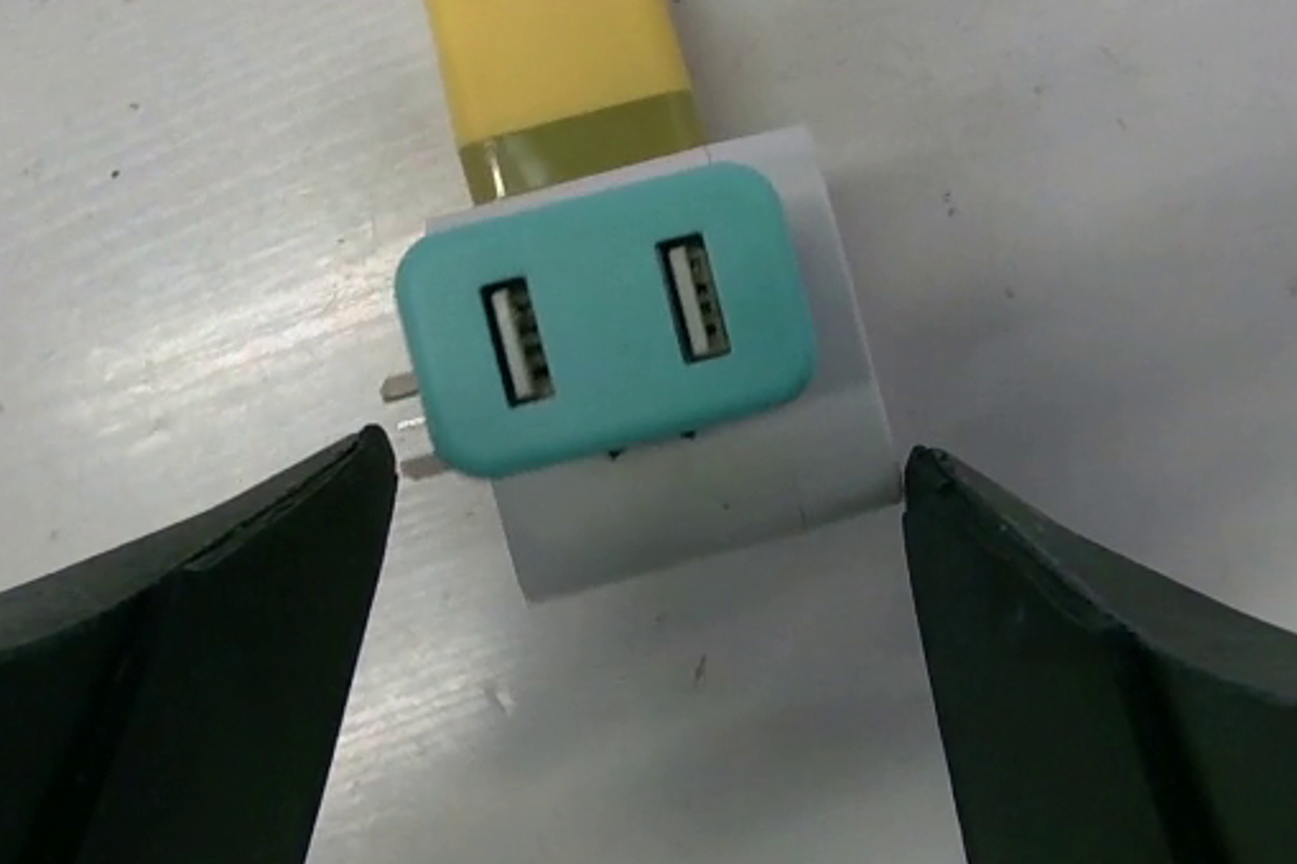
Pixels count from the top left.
If you measured the teal two-slot adapter located at (630,314) with a tape, what would you get along its longest side? Give it in cm.

Around 4.0 cm.

How wide is the teal two-slot adapter located at (630,314) from the gripper's point of view? Give it in cm.

Around 2.6 cm.

Which is the closer of the two, the yellow plug located at (556,47) or the teal two-slot adapter located at (630,314)?

The teal two-slot adapter.

